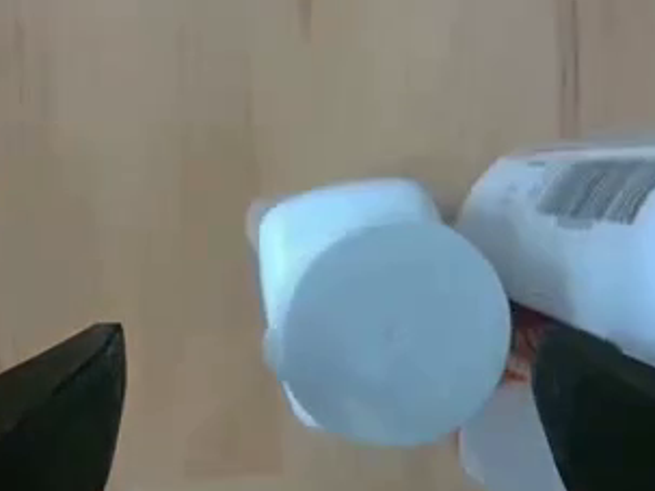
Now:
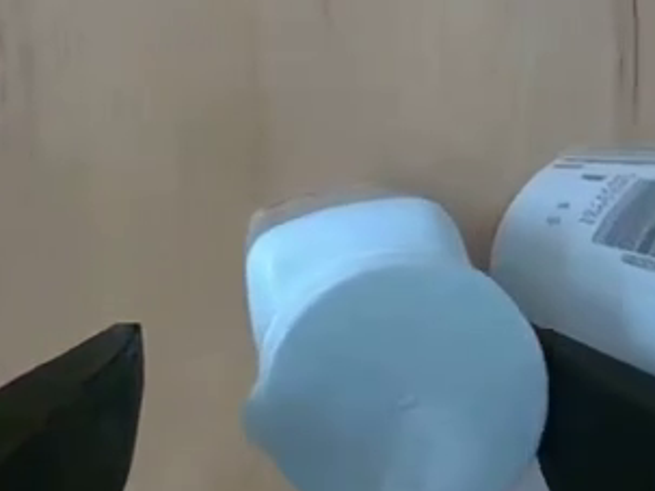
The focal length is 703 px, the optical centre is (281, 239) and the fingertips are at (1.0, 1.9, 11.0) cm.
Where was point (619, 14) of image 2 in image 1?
[561, 23]
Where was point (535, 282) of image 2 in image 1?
[491, 248]
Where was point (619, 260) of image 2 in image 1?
[555, 224]
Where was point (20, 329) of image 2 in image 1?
[34, 310]
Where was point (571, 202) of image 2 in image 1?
[520, 184]
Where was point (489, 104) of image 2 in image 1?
[452, 101]
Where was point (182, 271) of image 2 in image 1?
[183, 259]
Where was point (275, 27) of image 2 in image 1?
[264, 36]
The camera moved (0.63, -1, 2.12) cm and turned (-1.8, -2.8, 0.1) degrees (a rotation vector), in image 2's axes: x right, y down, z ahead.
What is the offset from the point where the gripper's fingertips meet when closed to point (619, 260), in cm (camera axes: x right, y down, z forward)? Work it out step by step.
In image 1: (555, 224)
Lens distortion: small
Without the rotation = (555, 224) rotated by (1.8, 2.8, -0.1) degrees = (596, 201)
Shift in y = 201 - 260 = -59 px
Pixels from centre = 201 - 239 = -38 px
Depth = (focal length × move down - pixels from centre × move ahead) / shift = (703 × (-1) - (-38) × 2.12) / (-59) = (-703 - (-80.56)) / (-59) = -622.44 / (-59) = 10.5 cm
Right of the camera = (x - centre x) × depth / focal length = (619 - 281) × 10.5 / 703 = 5.0 cm
Down from the camera = (y - centre y) × depth / focal length = (260 - 239) × 10.5 / 703 = 0.3 cm
From the fingertips = (right, down, depth) - fingertips = (5.0, 0.3, 10.5) - (1.0, 1.9, 11.0) = (4.0, -1.6, -0.5) cm
Would the fingertips close on that exact spot? maybe
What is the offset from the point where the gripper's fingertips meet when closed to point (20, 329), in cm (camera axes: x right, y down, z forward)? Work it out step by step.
In image 1: (34, 310)
Lens distortion: small
Without the rotation = (34, 310) rotated by (1.8, 2.8, -0.1) degrees = (73, 287)
Shift in x = 73 - 20 = 53 px
Pixels from centre = 73 - 281 = -208 px
Depth = (focal length × move right - pixels from centre × move ahead) / shift = (703 × 0.63 - (-208) × 2.12) / 53 = (442.89 - (-440.96)) / 53 = 883.85 / 53 = 16.7 cm
Right of the camera = (x - centre x) × depth / focal length = (20 - 281) × 16.7 / 703 = -6.2 cm
Down from the camera = (y - centre y) × depth / focal length = (329 - 239) × 16.7 / 703 = 2.1 cm
From the fingertips = (right, down, depth) - fingertips = (-6.2, 2.1, 16.7) - (1.0, 1.9, 11.0) = (-7.2, 0.2, 5.7) cm
Would the fingertips close on that exact spot? no
